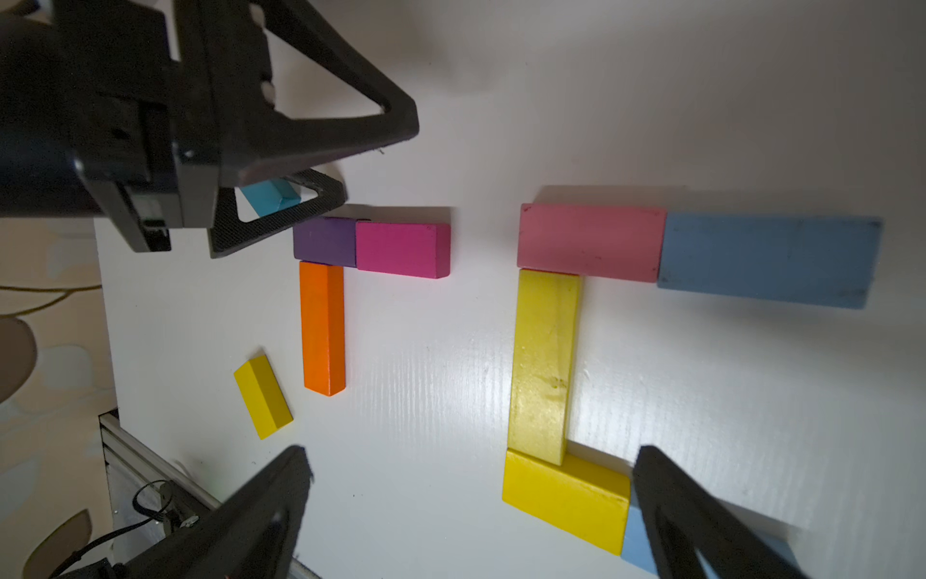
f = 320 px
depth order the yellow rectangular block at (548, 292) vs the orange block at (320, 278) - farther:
the orange block
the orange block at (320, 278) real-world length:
3.3 in
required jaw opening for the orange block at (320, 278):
1.2 in
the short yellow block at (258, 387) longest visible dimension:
2.2 in
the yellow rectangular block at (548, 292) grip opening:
1.1 in
